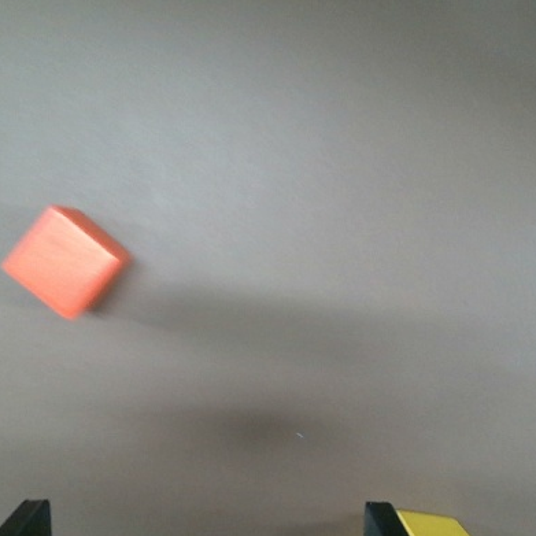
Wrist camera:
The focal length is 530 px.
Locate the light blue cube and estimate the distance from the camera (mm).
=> not found
